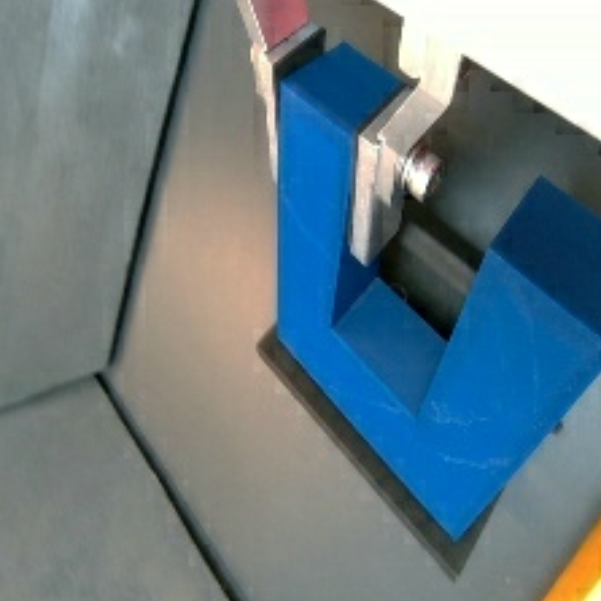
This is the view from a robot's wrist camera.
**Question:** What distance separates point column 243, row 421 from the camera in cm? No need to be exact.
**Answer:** 28

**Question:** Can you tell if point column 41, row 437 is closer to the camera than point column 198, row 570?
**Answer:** no

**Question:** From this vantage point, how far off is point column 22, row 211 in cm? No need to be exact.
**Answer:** 30

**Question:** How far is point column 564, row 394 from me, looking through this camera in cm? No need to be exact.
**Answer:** 10

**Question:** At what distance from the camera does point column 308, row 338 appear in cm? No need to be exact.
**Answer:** 18

